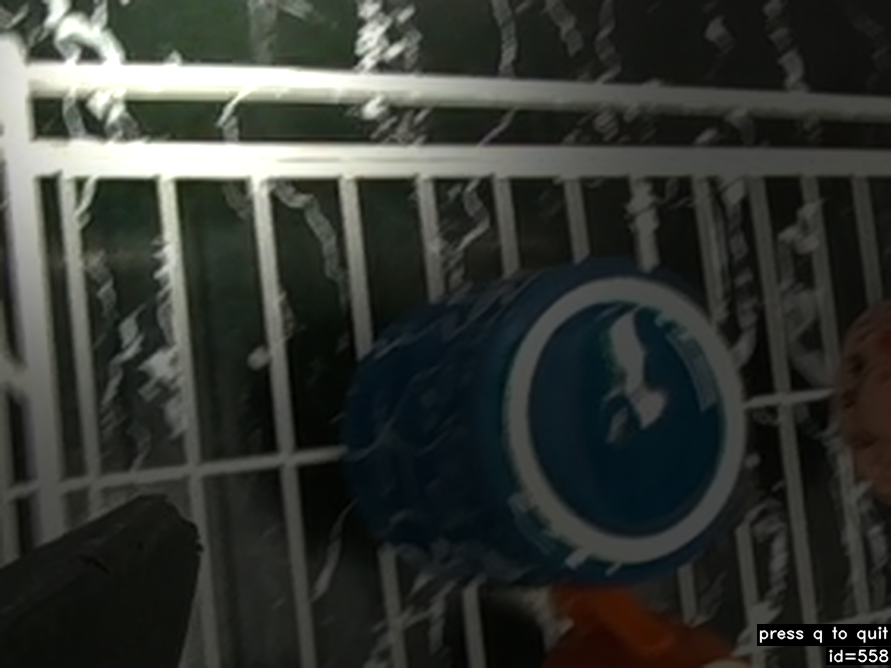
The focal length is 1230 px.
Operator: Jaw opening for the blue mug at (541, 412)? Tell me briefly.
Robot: Just about 7.7 cm.
